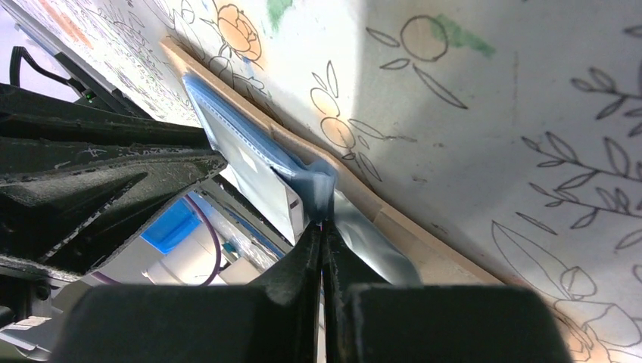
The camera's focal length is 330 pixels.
Does the camera see point [165, 69] from a shorter distance than point [584, 316]? -> No.
depth from camera for point [331, 261]
(in metres) -> About 0.094 m.
At what distance from the camera does point [422, 186] appear, in metres? -> About 0.083 m.
Tell me the distance from the viewpoint to point [116, 67]. (in metres) -> About 0.235 m.
I want to know how far point [87, 123] is from the camera. (in metres) -> About 0.126 m.
Any idea how far point [87, 123] is from point [116, 67], in metres? -> About 0.139 m.
Length of the straight line joining point [165, 69] and point [422, 186], in metres? -> About 0.138 m.
